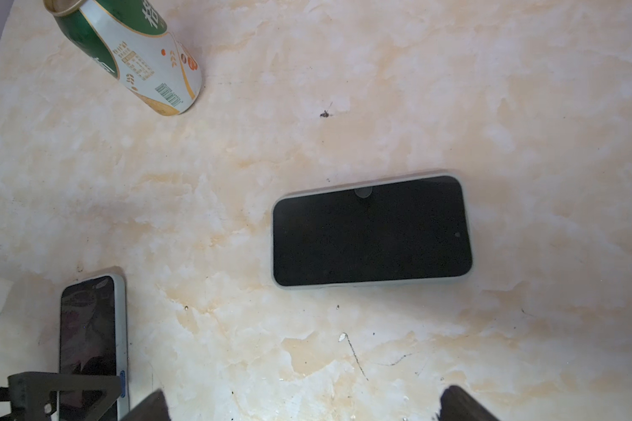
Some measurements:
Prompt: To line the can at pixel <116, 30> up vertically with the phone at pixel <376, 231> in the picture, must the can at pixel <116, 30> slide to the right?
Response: yes

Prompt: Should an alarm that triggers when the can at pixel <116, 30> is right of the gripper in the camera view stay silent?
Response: yes

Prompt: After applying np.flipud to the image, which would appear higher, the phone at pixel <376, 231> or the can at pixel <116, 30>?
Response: the phone

